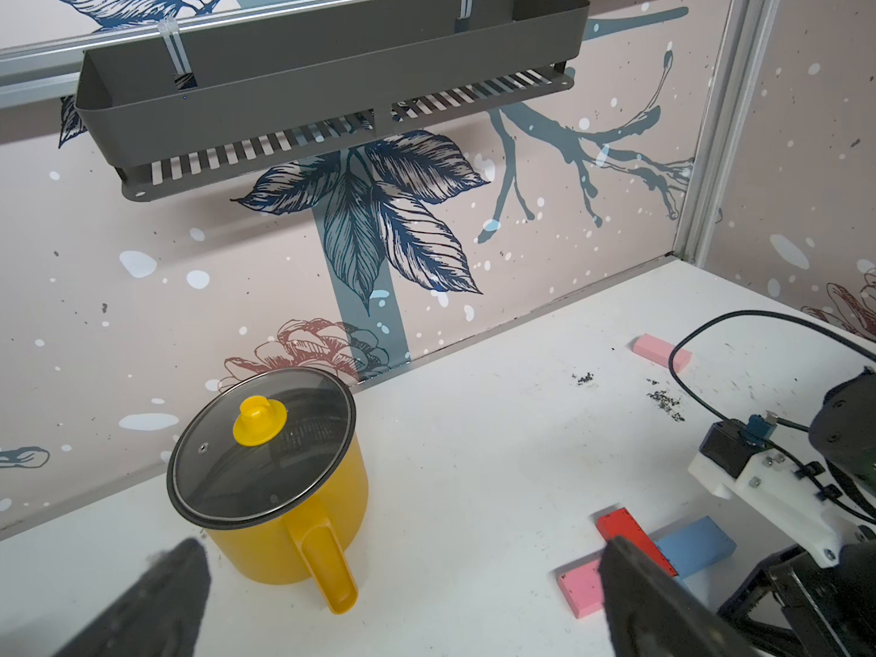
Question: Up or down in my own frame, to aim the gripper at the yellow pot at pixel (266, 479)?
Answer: down

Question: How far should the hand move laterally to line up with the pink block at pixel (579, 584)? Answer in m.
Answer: 0.150m to the right

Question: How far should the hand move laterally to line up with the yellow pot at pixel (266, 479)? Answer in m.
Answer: 0.110m to the left

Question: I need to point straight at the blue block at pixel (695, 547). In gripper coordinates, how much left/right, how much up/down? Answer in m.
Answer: 0.254m to the right and 0.227m down

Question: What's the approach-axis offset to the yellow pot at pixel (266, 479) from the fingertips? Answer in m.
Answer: 0.179m

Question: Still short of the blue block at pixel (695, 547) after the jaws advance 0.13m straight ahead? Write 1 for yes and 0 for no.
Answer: 1

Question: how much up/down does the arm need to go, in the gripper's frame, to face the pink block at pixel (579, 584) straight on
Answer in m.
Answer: 0.244m down

